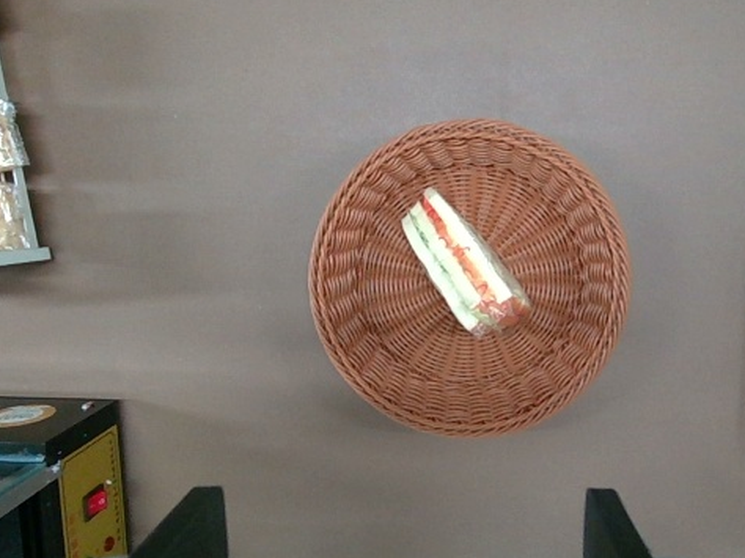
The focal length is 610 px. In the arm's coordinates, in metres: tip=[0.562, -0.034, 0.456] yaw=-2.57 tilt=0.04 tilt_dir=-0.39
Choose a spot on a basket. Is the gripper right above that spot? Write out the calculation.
Basket: pixel (373, 341)
Where the gripper would land: (449, 292)
Gap right in the picture ≈ -0.077 m
Gap up in the picture ≈ -0.047 m
Picture right, in the arm's axes = (cos(yaw), sin(yaw)) = (cos(-2.57), sin(-2.57)) = (-0.841, -0.541)
Picture up, in the arm's axes = (-sin(yaw), cos(yaw)) = (0.541, -0.841)
Move = gap right * picture right + gap up * picture up = -0.077 * (-0.841, -0.541) + (-0.047) * (0.541, -0.841) = (0.039, 0.081) m
Target = tip + move = (0.562, -0.034) + (0.039, 0.081) = (0.601, 0.047) m
Length of the move = sqrt(0.039^2 + 0.081^2) = 0.090 m
Lined up (within 0.02 m)? 0.090 >= 0.02, so no
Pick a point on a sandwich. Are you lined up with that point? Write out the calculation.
Sandwich: pixel (464, 266)
Where the gripper would land: (449, 292)
Gap right in the picture ≈ 0.014 m
Gap up in the picture ≈ 0.035 m
Picture right, in the arm's axes = (cos(yaw), sin(yaw)) = (cos(-2.57), sin(-2.57)) = (-0.841, -0.541)
Picture up, in the arm's axes = (-sin(yaw), cos(yaw)) = (0.541, -0.841)
Move = gap right * picture right + gap up * picture up = 0.014 * (-0.841, -0.541) + 0.035 * (0.541, -0.841) = (0.007, -0.037) m
Target = tip + move = (0.562, -0.034) + (0.007, -0.037) = (0.569, -0.071) m
Length of the move = sqrt(0.007^2 + (-0.037)^2) = 0.038 m
Lined up (within 0.02 m)? 0.038 >= 0.02, so no
